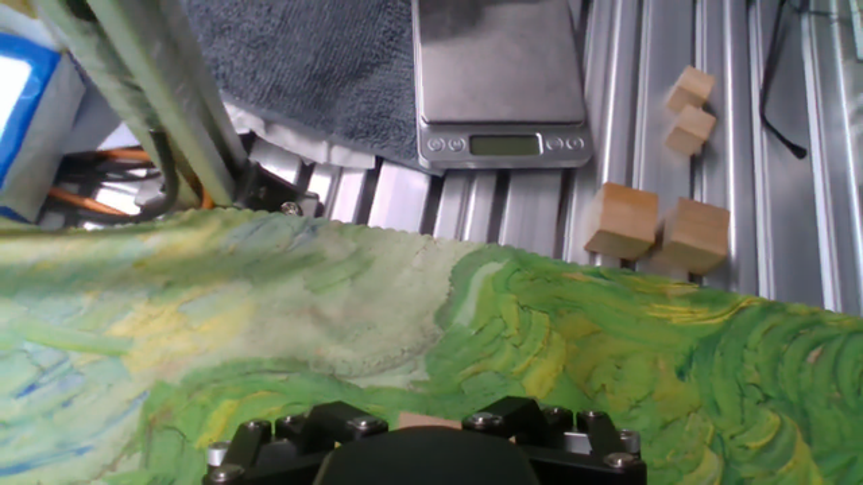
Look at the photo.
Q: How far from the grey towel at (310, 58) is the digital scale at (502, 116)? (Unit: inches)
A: 4.8 inches
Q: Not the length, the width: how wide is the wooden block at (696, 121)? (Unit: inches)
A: 0.8 inches
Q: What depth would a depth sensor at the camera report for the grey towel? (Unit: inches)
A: 14.7 inches
